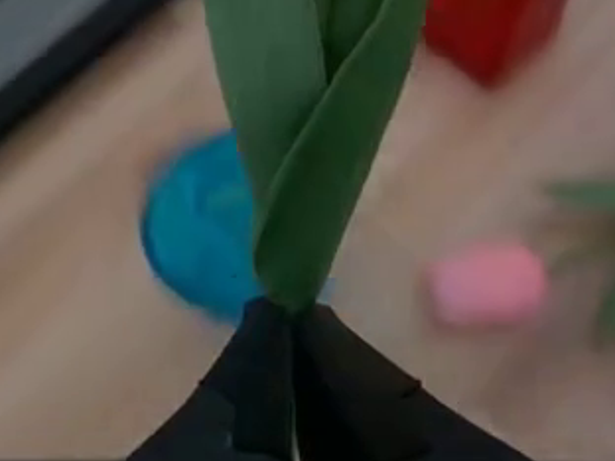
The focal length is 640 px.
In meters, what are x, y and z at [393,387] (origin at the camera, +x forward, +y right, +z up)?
(0.075, 0.010, -0.018)

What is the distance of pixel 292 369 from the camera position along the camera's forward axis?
0.276ft

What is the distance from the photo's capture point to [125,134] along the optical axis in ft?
1.07

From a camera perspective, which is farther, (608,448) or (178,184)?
(608,448)

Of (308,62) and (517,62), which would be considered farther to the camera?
(517,62)

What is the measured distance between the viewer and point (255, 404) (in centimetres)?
6.9

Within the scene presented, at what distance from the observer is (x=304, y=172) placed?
0.335 ft

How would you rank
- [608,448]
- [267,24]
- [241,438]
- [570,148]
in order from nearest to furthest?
[241,438] → [267,24] → [608,448] → [570,148]

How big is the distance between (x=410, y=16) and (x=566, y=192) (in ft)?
0.71

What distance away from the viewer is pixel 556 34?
325mm

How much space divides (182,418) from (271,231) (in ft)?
0.15

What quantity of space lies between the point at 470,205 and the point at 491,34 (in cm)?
7.6

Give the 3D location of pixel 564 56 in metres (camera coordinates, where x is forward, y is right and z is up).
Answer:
(0.322, 0.123, 0.084)

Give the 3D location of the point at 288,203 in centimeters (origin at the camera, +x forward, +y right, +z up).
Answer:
(10.4, -0.3, 0.4)

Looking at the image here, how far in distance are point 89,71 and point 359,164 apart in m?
0.28

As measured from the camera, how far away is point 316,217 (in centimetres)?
10.6

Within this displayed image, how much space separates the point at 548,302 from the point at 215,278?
14.6 cm

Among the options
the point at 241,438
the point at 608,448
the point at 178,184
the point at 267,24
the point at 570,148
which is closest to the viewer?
the point at 241,438

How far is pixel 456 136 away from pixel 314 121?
8.83 inches

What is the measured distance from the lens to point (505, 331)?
0.922ft

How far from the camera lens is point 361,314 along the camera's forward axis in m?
0.29

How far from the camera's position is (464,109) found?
1.039 feet

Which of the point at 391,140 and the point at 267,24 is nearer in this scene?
the point at 267,24
